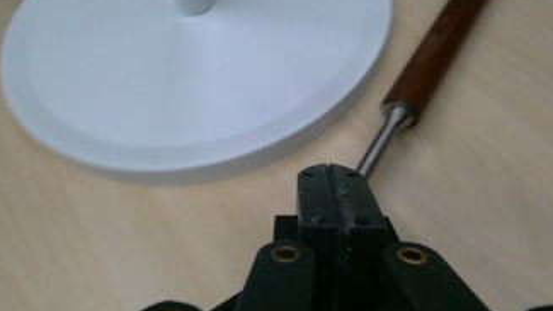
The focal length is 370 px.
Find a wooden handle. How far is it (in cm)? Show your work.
Position in the image: (443, 39)
Endpoints: (412, 55), (442, 74)
Span in the image = sqrt((442 - 412)**2 + (74 - 55)**2) = 36 px
Actual span ~ 1.6 cm
Distance from the camera = focal length * actual span / span in the image = 370 * 1.6 / 36 = 16.4 cm
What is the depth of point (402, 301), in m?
0.06
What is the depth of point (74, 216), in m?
0.16
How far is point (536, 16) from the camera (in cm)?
19.0
